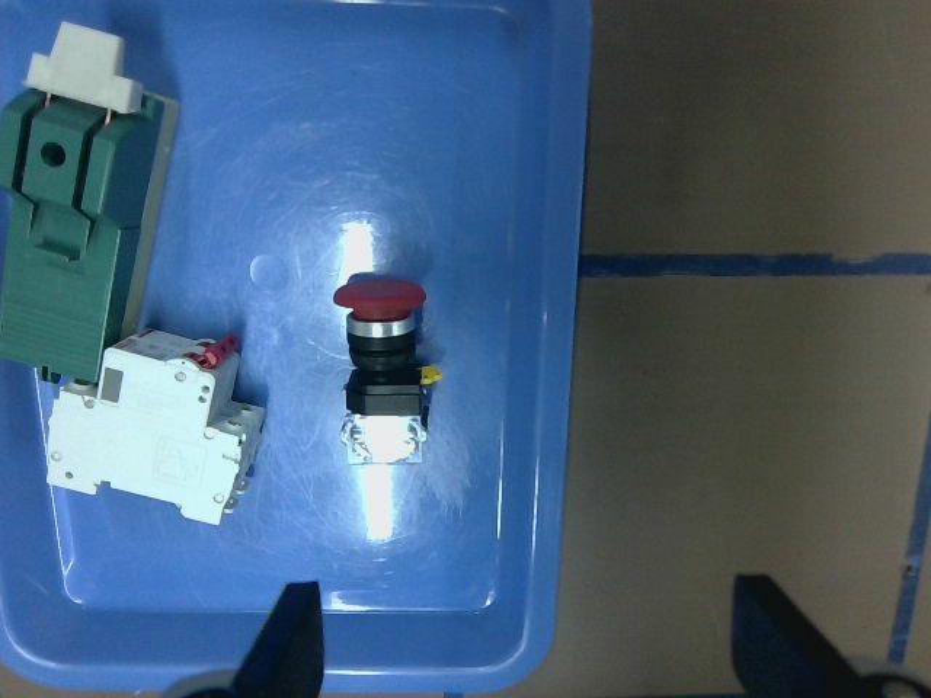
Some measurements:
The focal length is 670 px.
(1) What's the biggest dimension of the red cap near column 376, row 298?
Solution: about 3.7 cm
